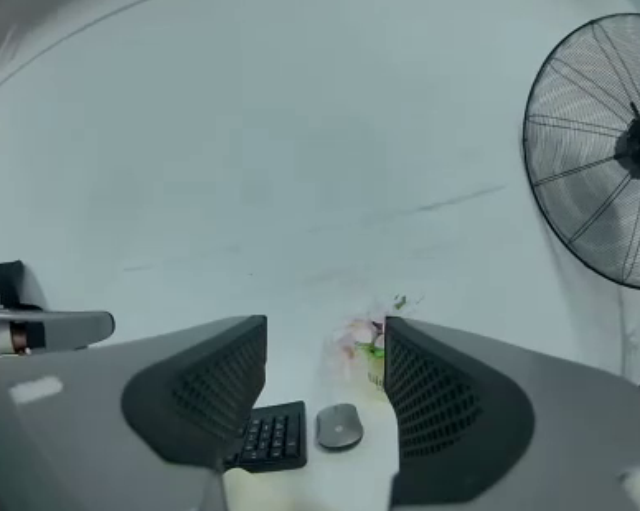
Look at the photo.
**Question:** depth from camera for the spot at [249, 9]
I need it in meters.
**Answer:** I'd estimate 0.567 meters.

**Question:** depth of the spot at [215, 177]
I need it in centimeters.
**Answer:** It's roughly 55.6 centimeters from the lens.

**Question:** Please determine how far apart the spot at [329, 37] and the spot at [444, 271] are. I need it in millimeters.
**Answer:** About 742 millimeters, straight-line.

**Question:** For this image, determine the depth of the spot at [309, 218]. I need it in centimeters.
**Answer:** About 55.4 centimeters from the camera.

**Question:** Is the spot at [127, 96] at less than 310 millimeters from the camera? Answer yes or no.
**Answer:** no

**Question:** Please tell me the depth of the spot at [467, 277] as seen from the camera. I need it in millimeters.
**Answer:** I'd say 550 millimeters.

